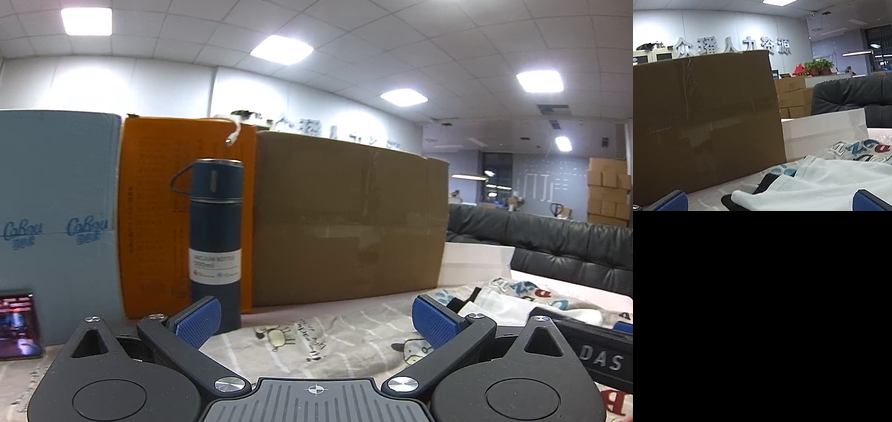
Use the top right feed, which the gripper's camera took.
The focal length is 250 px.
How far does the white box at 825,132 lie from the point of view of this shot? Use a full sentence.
Looking through the camera, the white box at 825,132 is about 2.2 ft away.
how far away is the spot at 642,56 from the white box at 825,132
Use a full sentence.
The spot at 642,56 lies at a distance from the white box at 825,132 of about 10.9 ft.
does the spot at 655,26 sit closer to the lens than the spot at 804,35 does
Yes
